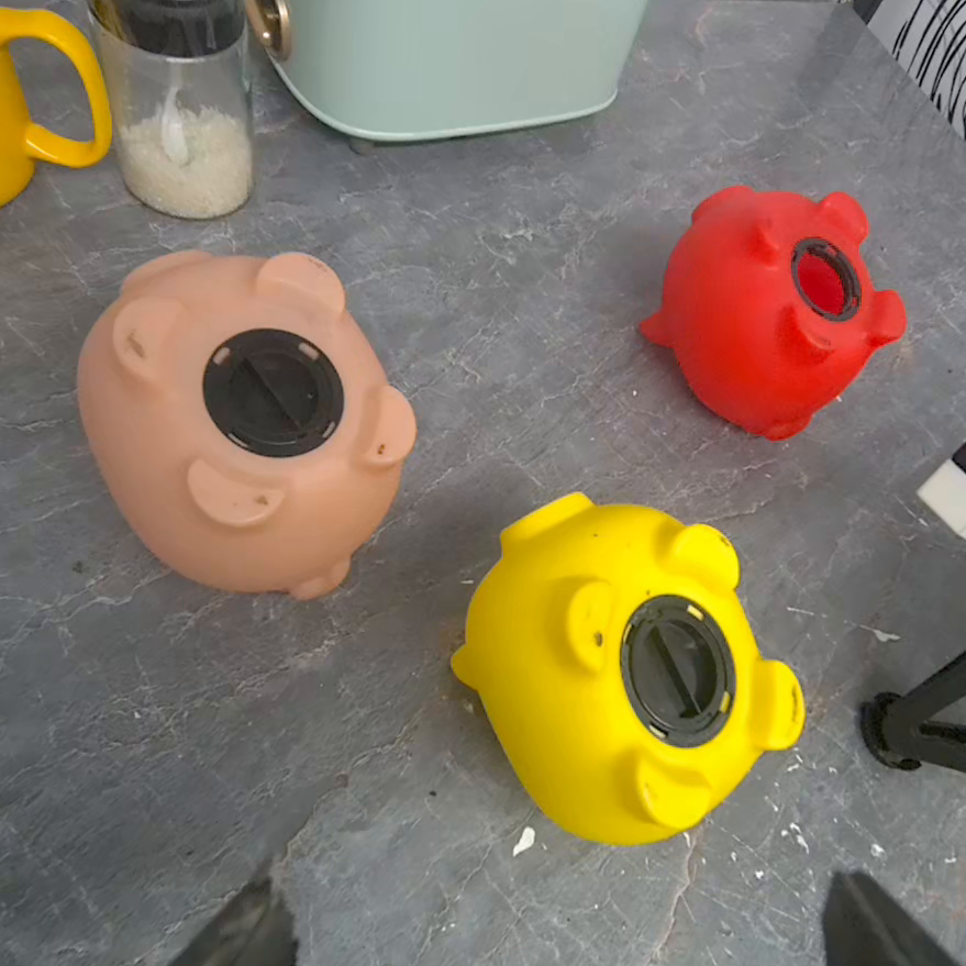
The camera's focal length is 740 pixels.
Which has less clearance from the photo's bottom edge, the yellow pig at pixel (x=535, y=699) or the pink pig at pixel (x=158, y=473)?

the yellow pig

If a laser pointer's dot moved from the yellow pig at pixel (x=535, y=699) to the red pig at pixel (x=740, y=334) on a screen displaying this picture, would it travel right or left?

right

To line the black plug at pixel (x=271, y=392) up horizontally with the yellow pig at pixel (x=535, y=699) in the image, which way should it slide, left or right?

right

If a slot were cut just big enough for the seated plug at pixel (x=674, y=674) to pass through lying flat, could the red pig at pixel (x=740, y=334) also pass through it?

no

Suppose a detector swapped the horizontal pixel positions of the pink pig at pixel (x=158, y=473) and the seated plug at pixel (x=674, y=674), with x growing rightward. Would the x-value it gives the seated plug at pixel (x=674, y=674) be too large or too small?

too small

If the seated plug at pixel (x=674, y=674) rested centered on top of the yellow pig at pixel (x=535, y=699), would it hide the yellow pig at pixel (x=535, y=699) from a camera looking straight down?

no

